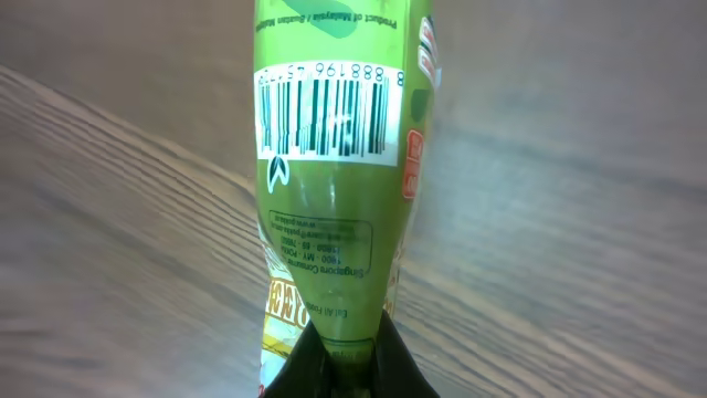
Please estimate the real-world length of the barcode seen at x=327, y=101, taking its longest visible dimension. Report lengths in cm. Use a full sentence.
From one end to the other, the barcode seen at x=327, y=101 is roughly 3.2 centimeters.

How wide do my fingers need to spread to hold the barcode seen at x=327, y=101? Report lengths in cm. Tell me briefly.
Edge to edge, the barcode seen at x=327, y=101 spans 2.0 centimeters.

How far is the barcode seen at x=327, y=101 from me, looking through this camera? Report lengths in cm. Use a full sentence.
The barcode seen at x=327, y=101 is at a depth of 7.3 centimeters.

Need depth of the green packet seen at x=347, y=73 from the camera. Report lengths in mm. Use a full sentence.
Relative to the camera, the green packet seen at x=347, y=73 sits at a depth of 72 millimeters.

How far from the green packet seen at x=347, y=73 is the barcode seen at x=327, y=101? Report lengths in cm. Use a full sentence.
The distance from the barcode seen at x=327, y=101 to the green packet seen at x=347, y=73 is 0.7 centimeters.

